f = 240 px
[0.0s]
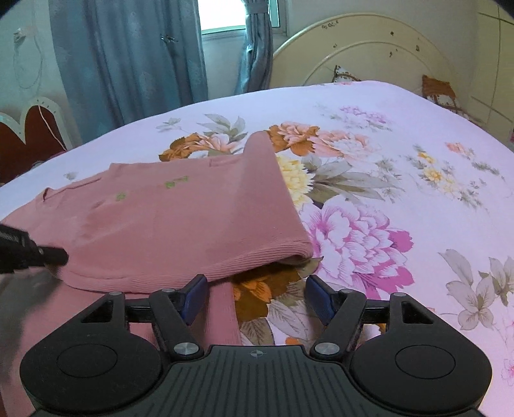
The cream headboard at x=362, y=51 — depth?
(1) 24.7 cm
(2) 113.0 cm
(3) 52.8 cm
(2) 113.0 cm
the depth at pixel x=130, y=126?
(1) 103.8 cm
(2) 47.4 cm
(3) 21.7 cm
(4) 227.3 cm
(2) 47.4 cm
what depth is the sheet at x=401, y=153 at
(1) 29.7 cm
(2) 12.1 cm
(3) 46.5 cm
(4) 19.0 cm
(1) 29.7 cm
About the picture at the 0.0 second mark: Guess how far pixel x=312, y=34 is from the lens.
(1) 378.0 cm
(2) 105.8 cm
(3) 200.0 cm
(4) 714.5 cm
(2) 105.8 cm
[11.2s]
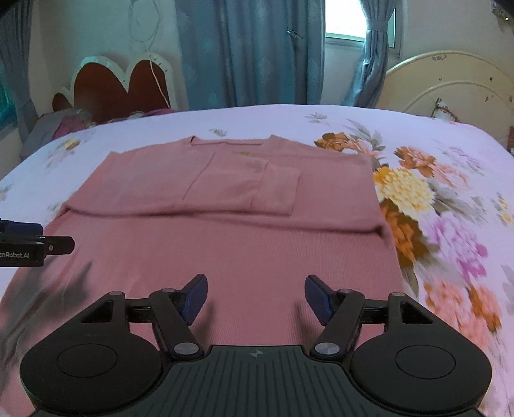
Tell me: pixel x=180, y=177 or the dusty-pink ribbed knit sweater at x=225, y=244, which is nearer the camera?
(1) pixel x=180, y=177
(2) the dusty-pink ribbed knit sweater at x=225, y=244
(2) the dusty-pink ribbed knit sweater at x=225, y=244
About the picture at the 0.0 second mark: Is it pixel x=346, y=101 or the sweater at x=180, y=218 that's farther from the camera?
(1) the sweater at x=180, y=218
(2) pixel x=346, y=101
(2) pixel x=346, y=101
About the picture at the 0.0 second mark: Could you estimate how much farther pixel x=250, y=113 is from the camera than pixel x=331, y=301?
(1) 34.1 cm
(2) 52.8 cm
(1) 34.1 cm
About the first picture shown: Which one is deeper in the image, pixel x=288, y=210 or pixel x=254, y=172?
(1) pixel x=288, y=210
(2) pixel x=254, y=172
(2) pixel x=254, y=172
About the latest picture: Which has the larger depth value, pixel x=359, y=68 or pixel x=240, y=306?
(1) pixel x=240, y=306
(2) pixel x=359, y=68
(2) pixel x=359, y=68
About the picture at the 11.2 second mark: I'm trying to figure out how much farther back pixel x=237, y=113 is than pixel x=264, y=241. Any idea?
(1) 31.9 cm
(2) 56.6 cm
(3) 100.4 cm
(1) 31.9 cm
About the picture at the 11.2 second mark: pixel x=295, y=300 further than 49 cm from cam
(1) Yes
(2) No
(2) No
